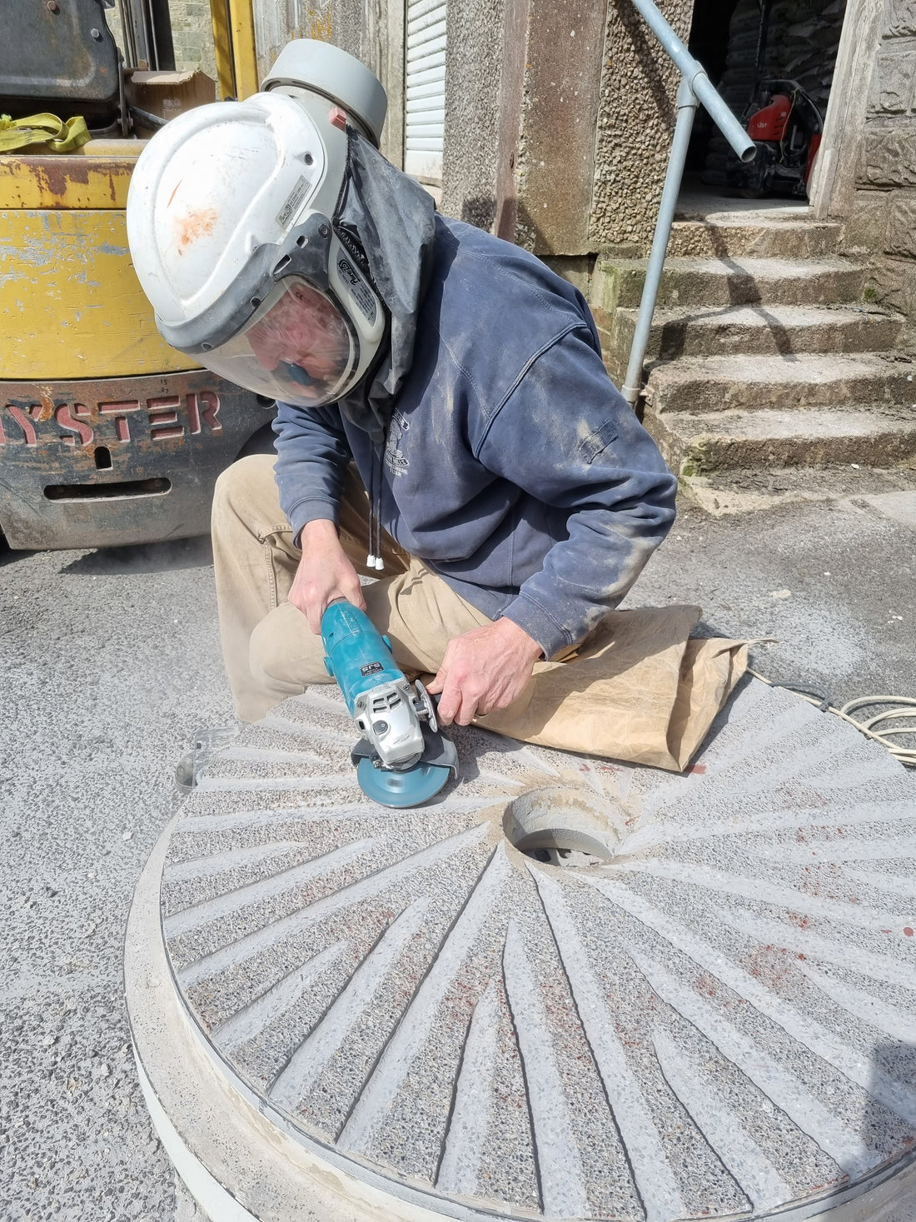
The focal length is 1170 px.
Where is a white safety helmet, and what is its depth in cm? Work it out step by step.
Location: (263, 230)
Edges: (259, 391), (292, 43)
Span in the image = sqrt((292 - 259)**2 + (391 - 43)**2) = 350 px
Real span ~ 35.8 cm
Distance from the camera = focal length * real span / span in the image = 1170 * 35.8 / 350 = 119.7 cm
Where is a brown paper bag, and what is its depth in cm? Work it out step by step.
Location: (630, 692)
Edges: (474, 724), (745, 657)
Span in the image = sqrt((745 - 474)**2 + (724 - 657)**2) = 279 px
Real span ~ 34.4 cm
Distance from the camera = focal length * real span / span in the image = 1170 * 34.4 / 279 = 144.3 cm
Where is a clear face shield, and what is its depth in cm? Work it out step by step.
Location: (291, 347)
Edges: (206, 366), (355, 334)
Span in the image = sqrt((355 - 206)**2 + (366 - 334)**2) = 152 px
Real span ~ 16.4 cm
Distance from the camera = focal length * real span / span in the image = 1170 * 16.4 / 152 = 126.2 cm
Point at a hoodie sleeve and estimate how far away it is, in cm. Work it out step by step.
Location: (579, 481)
Edges: (570, 331), (581, 639)
Span in the image = sqrt((581 - 570)**2 + (639 - 331)**2) = 308 px
Real span ~ 34.1 cm
Distance from the camera = focal length * real span / span in the image = 1170 * 34.1 / 308 = 129.5 cm
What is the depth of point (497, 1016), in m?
1.101
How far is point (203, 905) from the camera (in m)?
1.219
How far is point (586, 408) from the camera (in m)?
1.275
